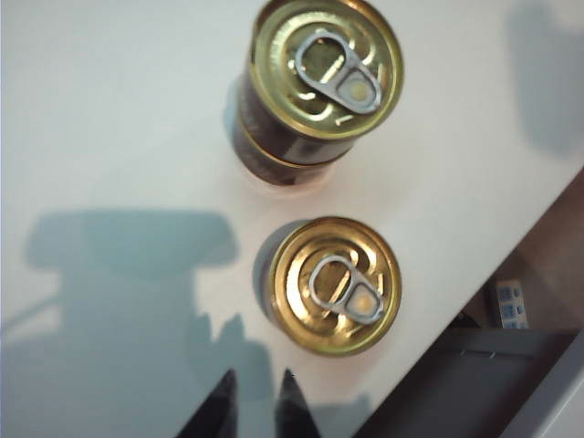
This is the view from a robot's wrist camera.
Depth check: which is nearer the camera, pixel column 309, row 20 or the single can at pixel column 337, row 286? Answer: Pixel column 309, row 20, by the look of it.
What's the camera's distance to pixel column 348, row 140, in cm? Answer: The camera is 14.0 cm from pixel column 348, row 140.
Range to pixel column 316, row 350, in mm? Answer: Around 157 mm.
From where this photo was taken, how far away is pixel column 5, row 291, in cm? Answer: Approximately 16.9 cm.
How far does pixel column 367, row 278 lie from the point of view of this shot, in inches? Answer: It's 6.5 in away.
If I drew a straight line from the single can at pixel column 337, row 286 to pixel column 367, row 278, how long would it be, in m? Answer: Straight line: 0.013 m.
